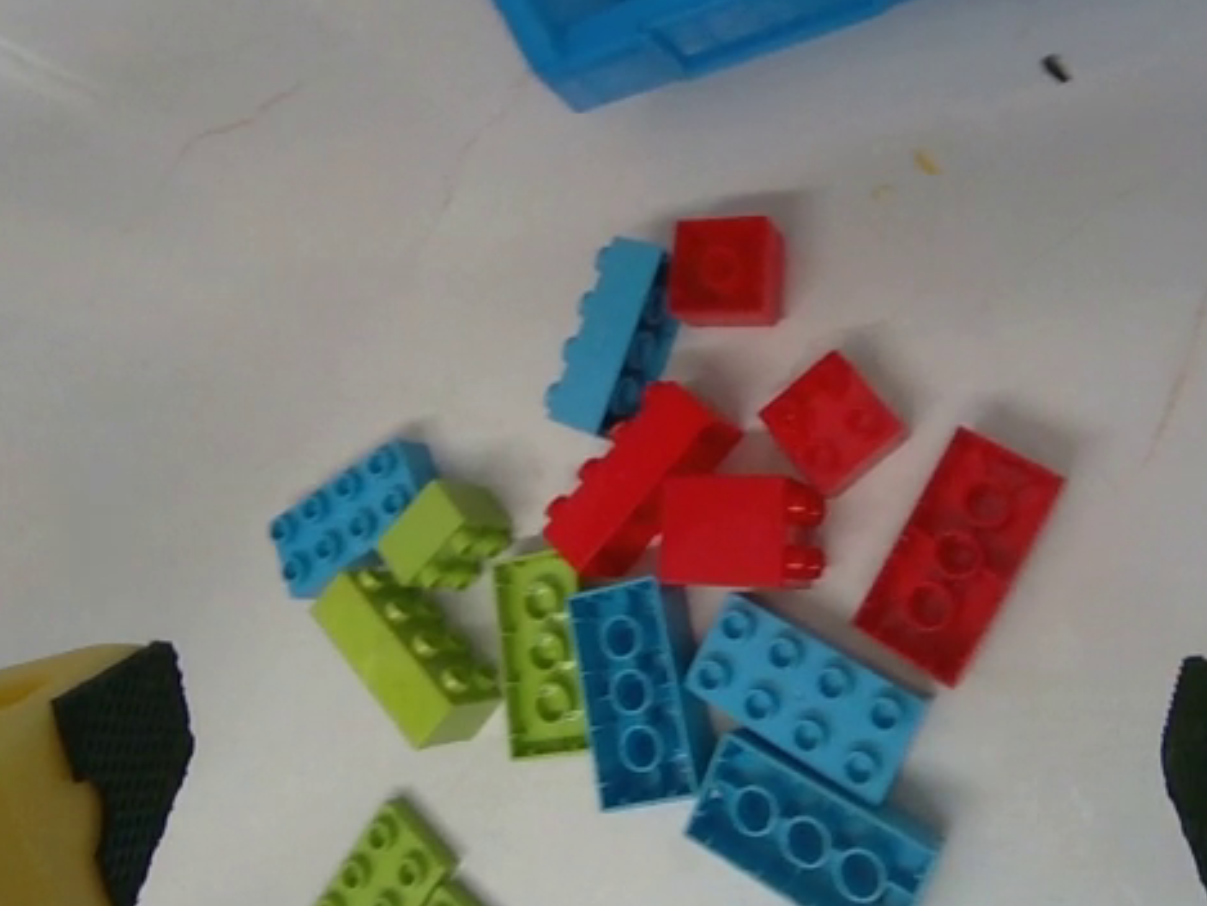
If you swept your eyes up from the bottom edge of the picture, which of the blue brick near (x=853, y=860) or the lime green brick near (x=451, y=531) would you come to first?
the blue brick
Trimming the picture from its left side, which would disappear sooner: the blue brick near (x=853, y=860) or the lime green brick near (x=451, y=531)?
the lime green brick
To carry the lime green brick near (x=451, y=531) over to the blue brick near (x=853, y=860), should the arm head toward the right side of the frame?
yes
